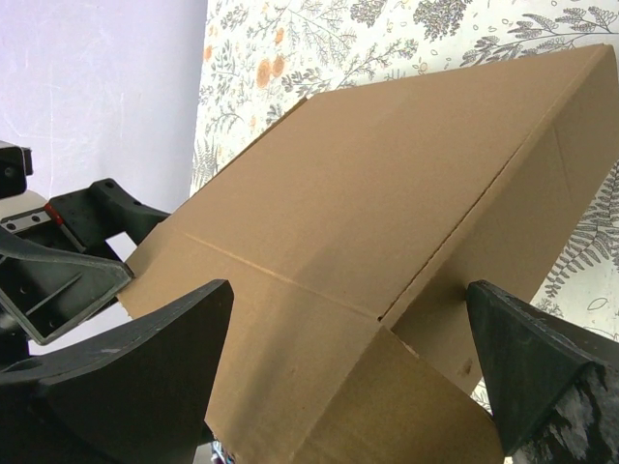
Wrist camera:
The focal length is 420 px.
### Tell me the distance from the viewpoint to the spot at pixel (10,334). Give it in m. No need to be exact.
0.40 m

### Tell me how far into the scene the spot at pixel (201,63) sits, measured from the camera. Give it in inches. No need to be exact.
32 in

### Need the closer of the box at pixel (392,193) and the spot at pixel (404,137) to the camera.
the box at pixel (392,193)

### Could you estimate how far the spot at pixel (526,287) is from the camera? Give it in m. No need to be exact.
0.18 m

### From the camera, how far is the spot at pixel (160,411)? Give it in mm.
97 mm

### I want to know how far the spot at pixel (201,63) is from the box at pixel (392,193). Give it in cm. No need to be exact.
75 cm

